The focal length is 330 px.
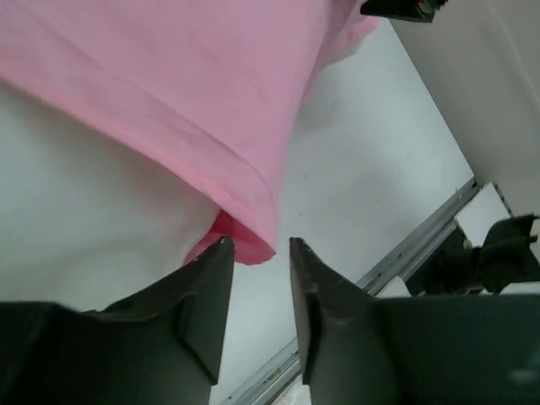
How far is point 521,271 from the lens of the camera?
0.41m

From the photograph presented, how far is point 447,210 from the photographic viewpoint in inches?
23.54

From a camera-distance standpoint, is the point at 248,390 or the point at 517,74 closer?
the point at 248,390

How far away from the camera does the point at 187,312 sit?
0.263 ft

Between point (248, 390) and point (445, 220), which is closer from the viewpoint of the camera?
point (248, 390)

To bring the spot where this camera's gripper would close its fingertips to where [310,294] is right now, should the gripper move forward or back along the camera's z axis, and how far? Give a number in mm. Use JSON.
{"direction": "back", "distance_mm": 67}

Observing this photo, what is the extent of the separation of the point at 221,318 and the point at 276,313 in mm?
238

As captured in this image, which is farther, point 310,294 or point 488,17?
point 488,17

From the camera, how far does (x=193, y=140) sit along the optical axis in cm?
14.7

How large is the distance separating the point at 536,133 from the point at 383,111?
31.4 centimetres

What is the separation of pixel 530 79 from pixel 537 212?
266 millimetres

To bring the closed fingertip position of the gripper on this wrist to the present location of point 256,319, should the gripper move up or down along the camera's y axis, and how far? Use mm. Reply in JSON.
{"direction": "down", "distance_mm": 103}

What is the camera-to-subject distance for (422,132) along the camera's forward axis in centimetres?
62.7

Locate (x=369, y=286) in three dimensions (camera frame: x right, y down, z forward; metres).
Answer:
(0.131, 0.109, 0.436)

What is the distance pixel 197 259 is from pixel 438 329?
0.09m

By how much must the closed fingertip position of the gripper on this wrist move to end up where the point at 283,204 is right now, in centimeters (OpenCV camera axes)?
(2.0, -1.7, 25.3)

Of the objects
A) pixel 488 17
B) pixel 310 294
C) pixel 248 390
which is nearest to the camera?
pixel 310 294

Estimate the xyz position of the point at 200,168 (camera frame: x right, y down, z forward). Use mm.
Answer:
(-31, -16, 146)

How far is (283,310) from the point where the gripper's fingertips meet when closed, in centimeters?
23.3

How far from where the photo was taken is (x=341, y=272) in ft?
1.37

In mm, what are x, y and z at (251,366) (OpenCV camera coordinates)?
(-19, 161, 323)

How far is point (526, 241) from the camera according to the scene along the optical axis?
1.306ft

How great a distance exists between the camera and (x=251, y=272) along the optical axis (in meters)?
0.35

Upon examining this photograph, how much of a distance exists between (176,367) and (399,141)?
582mm

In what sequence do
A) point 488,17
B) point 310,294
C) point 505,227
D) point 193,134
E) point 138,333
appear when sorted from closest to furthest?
1. point 138,333
2. point 310,294
3. point 193,134
4. point 505,227
5. point 488,17

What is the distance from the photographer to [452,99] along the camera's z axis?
2.281 feet

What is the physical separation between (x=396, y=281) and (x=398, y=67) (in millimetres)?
437
